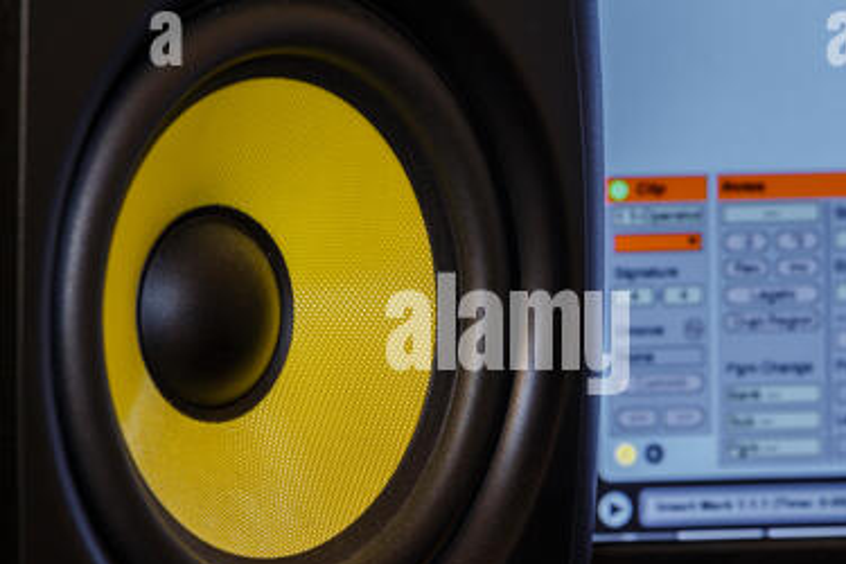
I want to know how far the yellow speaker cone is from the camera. 53.8cm, roughly.
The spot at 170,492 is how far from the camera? Depth: 51.2cm.
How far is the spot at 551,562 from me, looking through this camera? It's about 54.1cm away.
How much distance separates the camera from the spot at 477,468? Close to 54.2cm.
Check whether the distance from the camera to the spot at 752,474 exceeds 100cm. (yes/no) No
